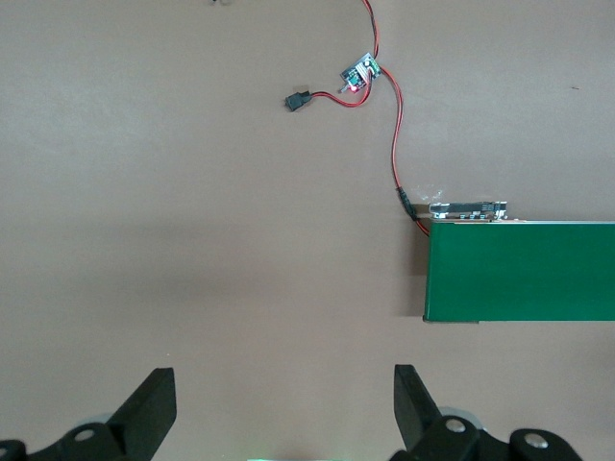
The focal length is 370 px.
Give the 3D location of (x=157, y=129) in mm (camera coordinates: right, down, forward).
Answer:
(-235, -161, 567)

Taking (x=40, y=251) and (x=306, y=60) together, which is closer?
(x=306, y=60)

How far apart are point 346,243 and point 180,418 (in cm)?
43.6

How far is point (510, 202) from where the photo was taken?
589mm

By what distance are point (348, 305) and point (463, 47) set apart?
17.09 inches

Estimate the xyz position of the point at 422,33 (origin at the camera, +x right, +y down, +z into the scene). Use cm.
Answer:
(16.3, -29.4, 54.0)

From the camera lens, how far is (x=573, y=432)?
2.207 ft

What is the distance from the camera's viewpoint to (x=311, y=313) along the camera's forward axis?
2.054 feet

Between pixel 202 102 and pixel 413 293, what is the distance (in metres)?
0.45

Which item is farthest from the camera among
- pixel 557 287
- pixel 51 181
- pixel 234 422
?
pixel 234 422

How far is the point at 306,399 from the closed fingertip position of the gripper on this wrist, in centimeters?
54.5

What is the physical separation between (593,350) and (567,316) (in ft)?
0.53

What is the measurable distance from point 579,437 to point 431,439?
0.80 metres

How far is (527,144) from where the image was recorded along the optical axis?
0.57 metres

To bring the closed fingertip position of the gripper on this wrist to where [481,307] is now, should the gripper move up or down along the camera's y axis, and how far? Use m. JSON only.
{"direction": "down", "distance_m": 0.046}

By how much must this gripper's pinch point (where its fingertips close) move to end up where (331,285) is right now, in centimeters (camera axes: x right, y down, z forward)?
(4.4, 2.2, 45.2)

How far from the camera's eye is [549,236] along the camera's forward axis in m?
0.53

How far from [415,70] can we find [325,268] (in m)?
0.33

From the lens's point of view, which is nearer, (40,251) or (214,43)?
(214,43)

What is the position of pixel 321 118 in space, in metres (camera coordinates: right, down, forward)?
(0.016, -0.176, 0.564)

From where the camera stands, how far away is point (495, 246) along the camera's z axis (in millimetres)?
532

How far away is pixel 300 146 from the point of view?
57.2 centimetres

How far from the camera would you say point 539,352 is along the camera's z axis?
25.25 inches

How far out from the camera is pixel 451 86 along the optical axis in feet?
1.82

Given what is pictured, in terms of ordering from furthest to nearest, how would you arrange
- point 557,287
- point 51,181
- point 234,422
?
point 234,422, point 51,181, point 557,287

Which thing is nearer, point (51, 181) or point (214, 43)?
point (214, 43)

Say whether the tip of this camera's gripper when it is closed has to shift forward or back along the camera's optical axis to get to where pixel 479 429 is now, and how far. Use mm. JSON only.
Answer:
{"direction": "back", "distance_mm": 59}
